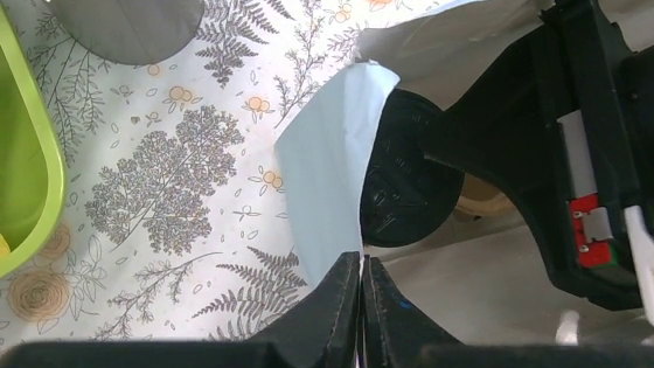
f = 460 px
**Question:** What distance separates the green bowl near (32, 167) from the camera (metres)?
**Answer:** 0.32 metres.

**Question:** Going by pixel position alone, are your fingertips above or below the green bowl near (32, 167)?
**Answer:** Below.

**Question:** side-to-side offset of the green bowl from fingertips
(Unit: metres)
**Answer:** 0.24 metres left.

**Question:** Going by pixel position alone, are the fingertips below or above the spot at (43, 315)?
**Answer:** Above.

